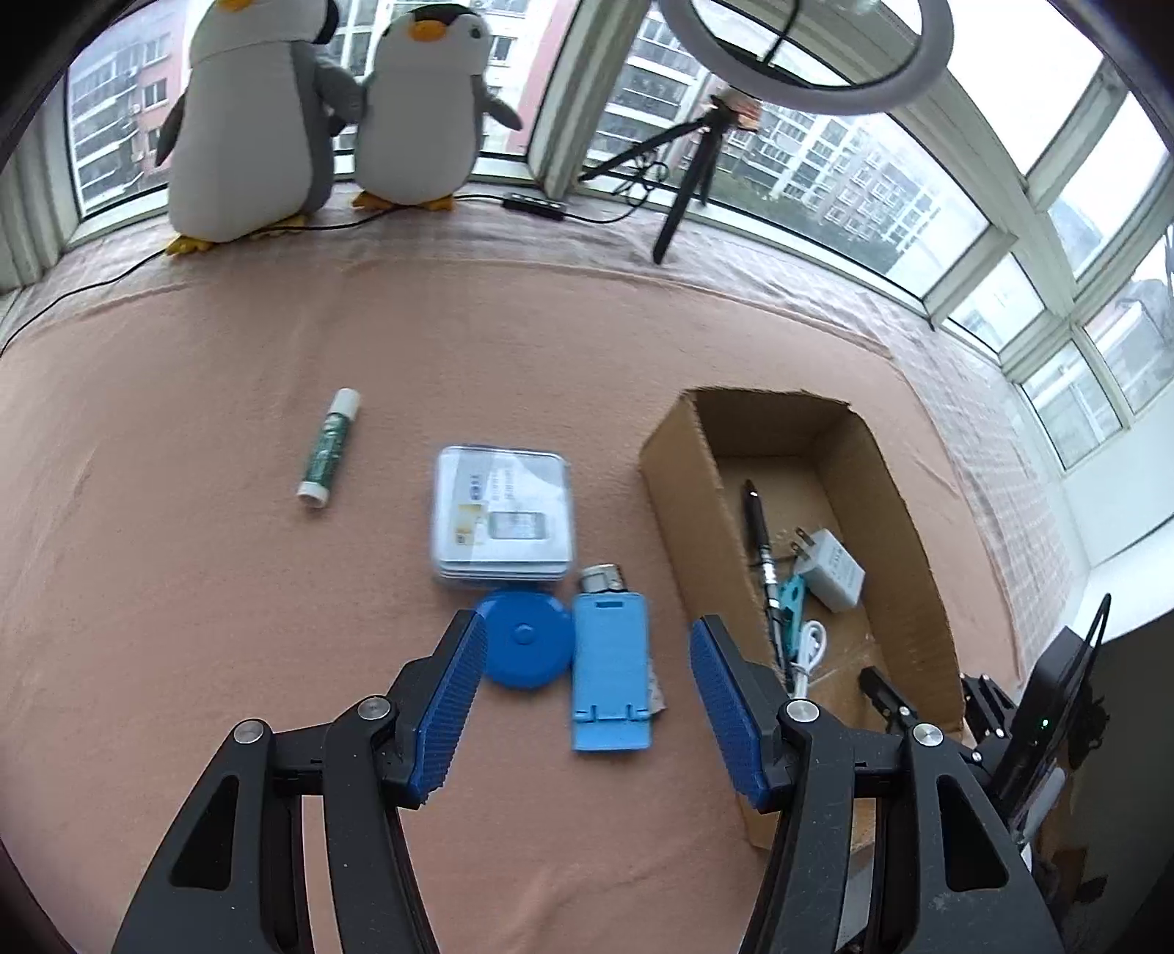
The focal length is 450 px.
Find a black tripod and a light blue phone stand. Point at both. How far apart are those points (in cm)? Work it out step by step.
Black tripod: at (690, 169), depth ≈ 36.3 cm
Light blue phone stand: at (611, 672), depth ≈ 20.5 cm
Offset across the image ≈ 43.0 cm
Depth offset = 36.3 - 20.5 = 15.8 cm
Distance = √(offset across the image² + depth offset²) = √(43.0² + 15.8²) = 45.8 cm
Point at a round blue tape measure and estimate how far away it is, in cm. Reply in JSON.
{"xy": [525, 650], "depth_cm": 19.8}
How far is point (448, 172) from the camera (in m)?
0.328
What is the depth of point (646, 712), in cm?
19.8
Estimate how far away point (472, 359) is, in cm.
28.3
